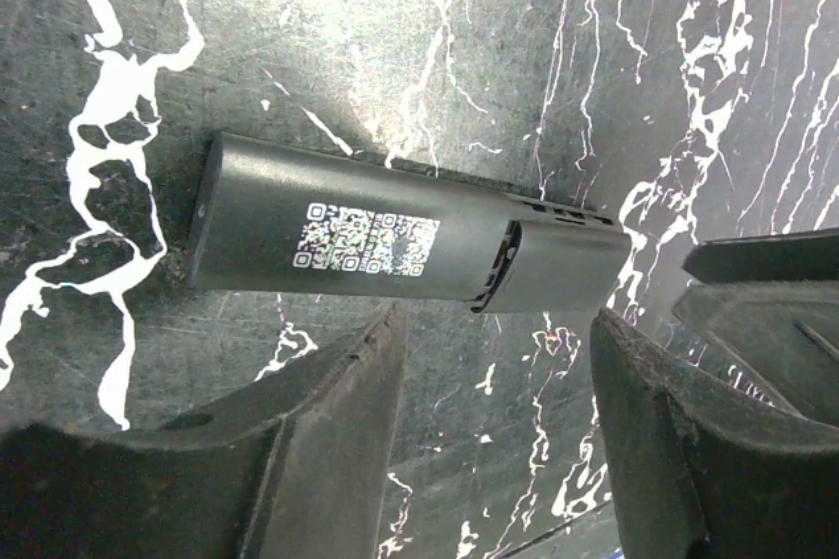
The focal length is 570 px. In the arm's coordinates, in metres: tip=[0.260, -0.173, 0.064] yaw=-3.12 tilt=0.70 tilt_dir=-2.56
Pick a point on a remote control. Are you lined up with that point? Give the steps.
Remote control: at (404, 242)
Spot straight below the gripper: (430, 259)
Gap right in the picture ≈ -0.009 m
Gap up in the picture ≈ 0.008 m
Picture right, in the arm's axes = (cos(yaw), sin(yaw)) = (cos(-3.12), sin(-3.12)) = (-1.000, -0.022)
Picture up, in the arm's axes = (-sin(yaw), cos(yaw)) = (0.022, -1.000)
Move = gap right · picture right + gap up · picture up = -0.009 · (-1.000, -0.022) + 0.008 · (0.022, -1.000) = (0.009, -0.008) m
Goal = tip + move = (0.260, -0.173) + (0.009, -0.008) = (0.269, -0.181) m
Distance to move = √(0.009² + (-0.008)²) = 0.012 m
Lined up (within 0.02 m)? 0.012 < 0.02, so yes
